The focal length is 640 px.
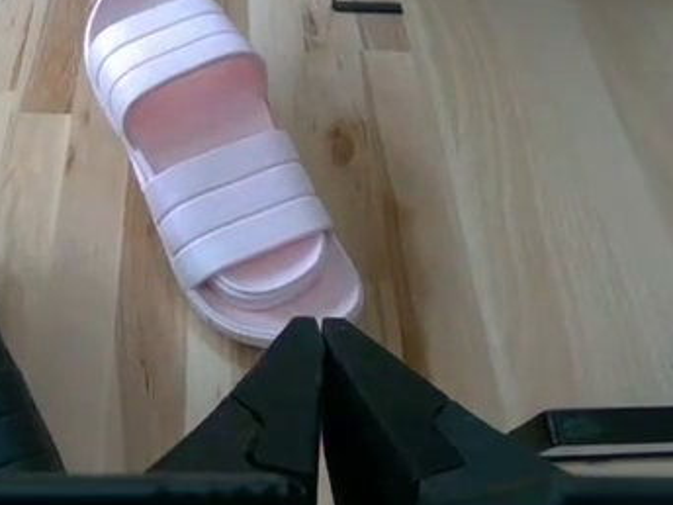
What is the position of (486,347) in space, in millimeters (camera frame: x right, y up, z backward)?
(55, -36, -246)

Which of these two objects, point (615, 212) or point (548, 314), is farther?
point (615, 212)

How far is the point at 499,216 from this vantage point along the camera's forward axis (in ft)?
0.90

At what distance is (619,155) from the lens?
303 millimetres

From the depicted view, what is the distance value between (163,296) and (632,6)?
31.6cm

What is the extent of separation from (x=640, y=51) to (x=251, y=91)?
0.22 metres

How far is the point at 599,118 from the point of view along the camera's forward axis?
31.3 centimetres

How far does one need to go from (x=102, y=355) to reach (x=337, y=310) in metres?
0.14

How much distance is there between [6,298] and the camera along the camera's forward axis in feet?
1.22

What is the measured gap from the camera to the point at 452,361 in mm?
402

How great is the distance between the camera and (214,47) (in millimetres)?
371

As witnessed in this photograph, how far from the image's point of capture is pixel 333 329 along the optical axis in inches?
3.91

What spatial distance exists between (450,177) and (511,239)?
37 millimetres

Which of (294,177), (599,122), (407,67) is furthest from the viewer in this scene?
(407,67)

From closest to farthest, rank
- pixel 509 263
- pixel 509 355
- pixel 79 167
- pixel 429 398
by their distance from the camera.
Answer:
pixel 429 398 → pixel 509 355 → pixel 509 263 → pixel 79 167

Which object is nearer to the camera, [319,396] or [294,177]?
[319,396]

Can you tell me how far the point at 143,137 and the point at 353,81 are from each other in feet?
0.66

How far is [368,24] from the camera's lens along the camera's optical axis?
543 millimetres

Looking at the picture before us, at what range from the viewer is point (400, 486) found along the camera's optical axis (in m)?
0.07

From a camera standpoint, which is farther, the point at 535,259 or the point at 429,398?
the point at 535,259

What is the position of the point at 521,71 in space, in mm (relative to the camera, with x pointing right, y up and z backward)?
(90, 89, -321)

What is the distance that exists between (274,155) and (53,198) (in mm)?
159

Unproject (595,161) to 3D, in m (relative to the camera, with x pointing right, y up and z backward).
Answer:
(0.116, 0.041, -0.298)
